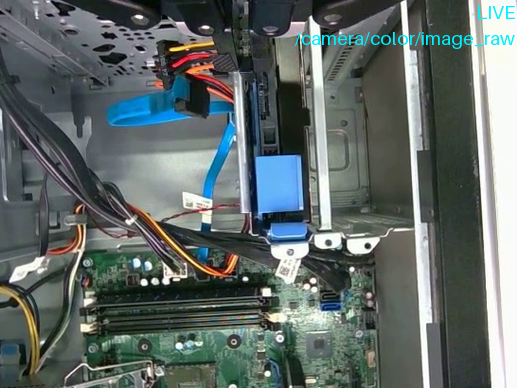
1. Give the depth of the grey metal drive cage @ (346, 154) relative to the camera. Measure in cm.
32.6 cm
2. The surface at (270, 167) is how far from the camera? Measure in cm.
17.5 cm
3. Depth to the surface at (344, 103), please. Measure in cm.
32.6 cm
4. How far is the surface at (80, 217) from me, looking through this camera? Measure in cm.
29.5 cm
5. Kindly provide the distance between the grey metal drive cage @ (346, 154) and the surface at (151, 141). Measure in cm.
17.3 cm
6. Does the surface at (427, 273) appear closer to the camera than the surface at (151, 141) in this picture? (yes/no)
yes
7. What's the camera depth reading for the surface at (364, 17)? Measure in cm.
10.6 cm
